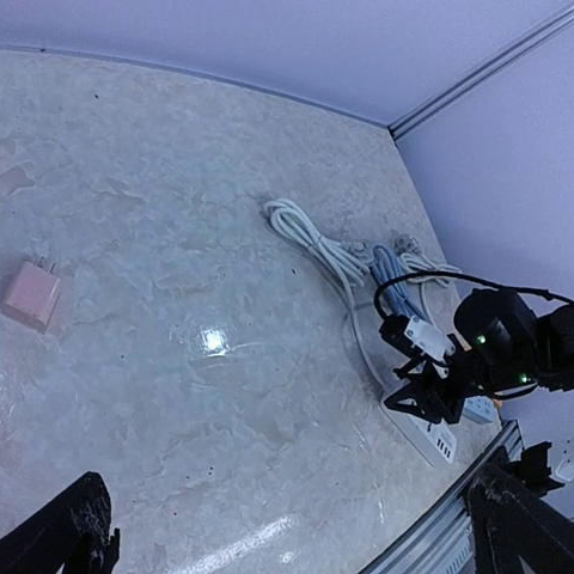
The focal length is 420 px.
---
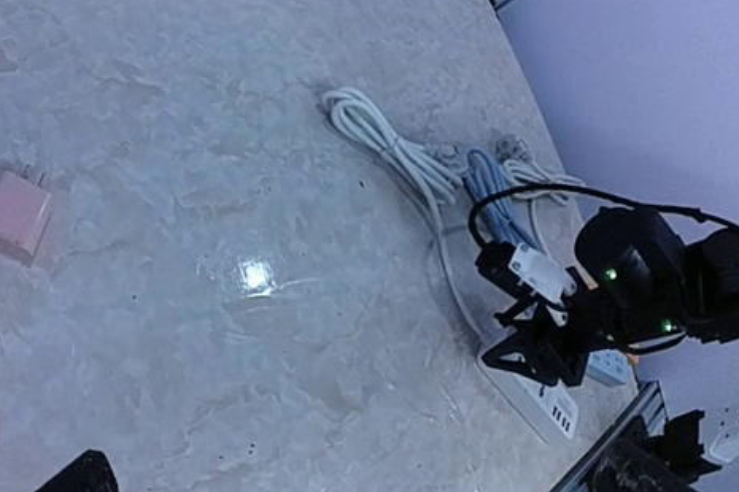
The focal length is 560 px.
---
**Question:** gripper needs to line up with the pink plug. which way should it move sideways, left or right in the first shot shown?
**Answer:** left

